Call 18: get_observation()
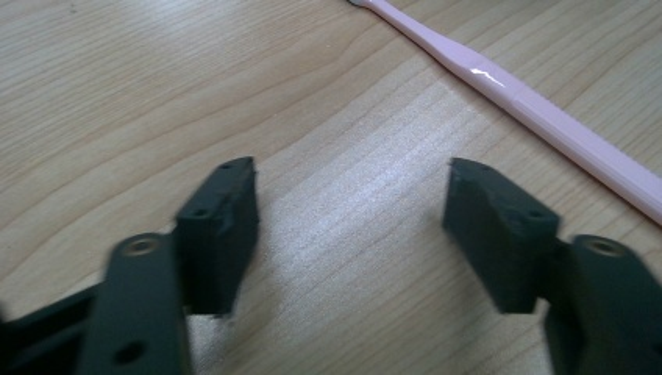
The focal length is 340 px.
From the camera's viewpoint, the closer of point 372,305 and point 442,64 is point 372,305.
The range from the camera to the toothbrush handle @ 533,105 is 123 millimeters.
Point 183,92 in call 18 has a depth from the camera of 128 millimeters.
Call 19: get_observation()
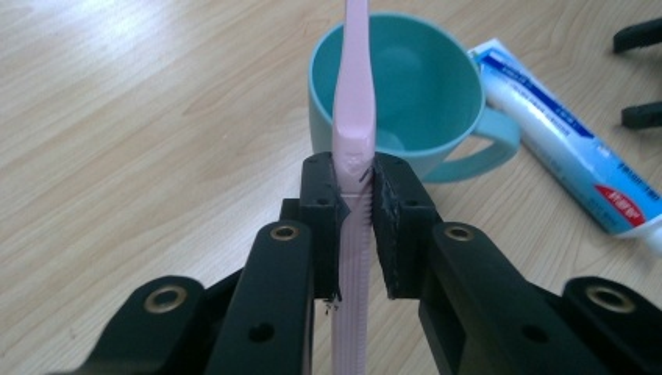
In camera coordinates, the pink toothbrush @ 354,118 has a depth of 92 millimeters.
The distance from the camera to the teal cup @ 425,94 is 214 millimeters.
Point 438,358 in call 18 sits 93 millimeters from the camera.
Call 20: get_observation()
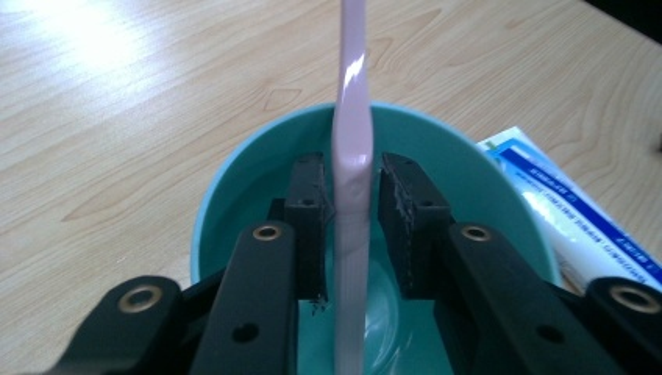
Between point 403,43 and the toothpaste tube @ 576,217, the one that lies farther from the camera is point 403,43.
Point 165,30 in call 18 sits 141 millimeters from the camera.
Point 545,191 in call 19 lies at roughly 264 millimeters from the camera.
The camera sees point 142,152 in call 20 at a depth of 196 millimeters.
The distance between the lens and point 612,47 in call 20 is 317 millimeters.
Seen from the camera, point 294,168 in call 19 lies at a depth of 253 millimeters.
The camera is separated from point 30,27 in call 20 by 230 millimeters.
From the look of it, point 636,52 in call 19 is 329 millimeters from the camera.
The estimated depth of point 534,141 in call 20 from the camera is 244 millimeters.
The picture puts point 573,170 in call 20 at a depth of 235 millimeters.
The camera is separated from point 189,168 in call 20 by 195 millimeters.
